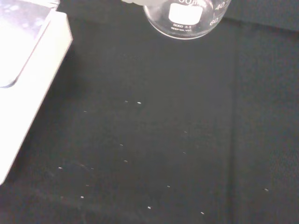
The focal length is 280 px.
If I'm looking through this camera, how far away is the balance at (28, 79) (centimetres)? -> 32.7
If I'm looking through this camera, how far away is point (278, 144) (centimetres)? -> 38.1
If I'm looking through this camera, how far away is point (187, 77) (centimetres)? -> 42.5
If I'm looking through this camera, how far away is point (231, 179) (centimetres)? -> 35.1
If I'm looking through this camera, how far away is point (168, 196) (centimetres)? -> 33.4
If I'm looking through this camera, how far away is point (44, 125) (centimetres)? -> 36.7
